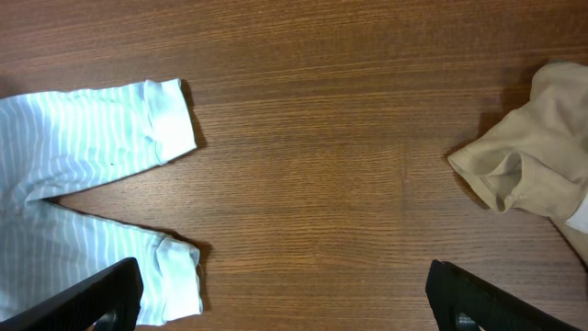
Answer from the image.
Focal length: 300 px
Which direction and how far sideways to align the fingertips with the garment at (84,137)? -> left 19.8 centimetres
Should you shift left or right to be lined up with the white cuff at (163,97)? -> left
Tell me how much farther the gripper must advance to line up with the white cuff at (163,97). -> about 19.9 centimetres
